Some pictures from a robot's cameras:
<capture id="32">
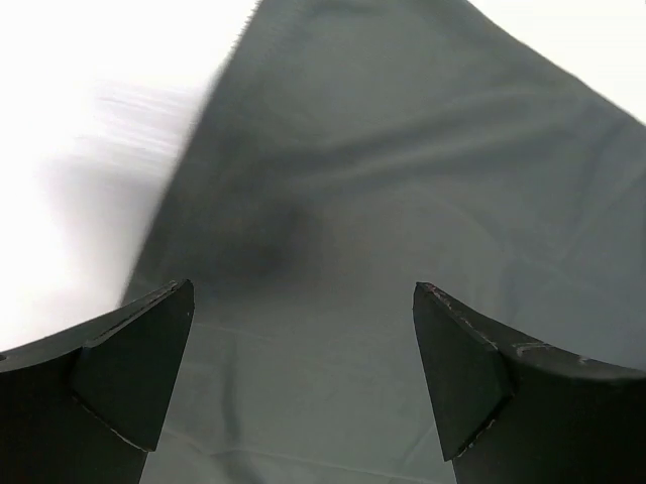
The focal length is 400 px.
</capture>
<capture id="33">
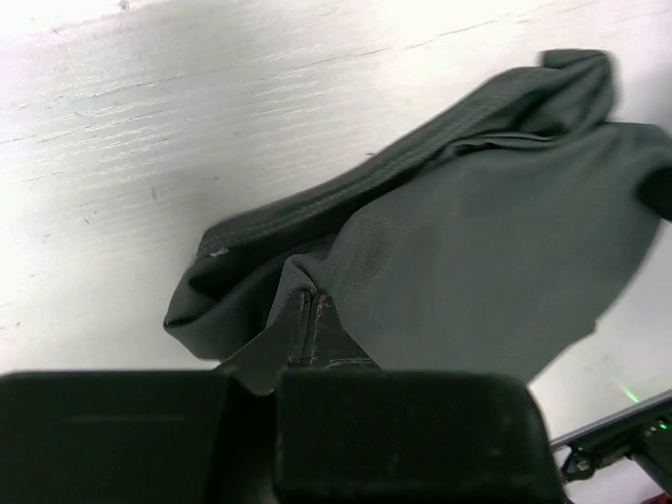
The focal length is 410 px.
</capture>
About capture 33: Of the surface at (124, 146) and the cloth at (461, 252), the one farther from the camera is the cloth at (461, 252).
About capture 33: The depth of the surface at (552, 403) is 36.2 centimeters.
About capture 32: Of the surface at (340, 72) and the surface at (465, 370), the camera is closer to the surface at (465, 370).
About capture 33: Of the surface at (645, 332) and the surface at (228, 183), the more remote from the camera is the surface at (645, 332).
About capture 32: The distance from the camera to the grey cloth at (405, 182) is 23.4 centimeters.
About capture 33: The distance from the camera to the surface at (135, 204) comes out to 16.1 centimeters.
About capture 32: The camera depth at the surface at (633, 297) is 31.1 centimeters.
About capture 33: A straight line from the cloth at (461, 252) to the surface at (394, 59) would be 9.6 centimeters long.
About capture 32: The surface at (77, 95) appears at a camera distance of 18.5 centimeters.
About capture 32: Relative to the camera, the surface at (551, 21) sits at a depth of 20.8 centimeters.
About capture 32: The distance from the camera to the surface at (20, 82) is 17.9 centimeters.
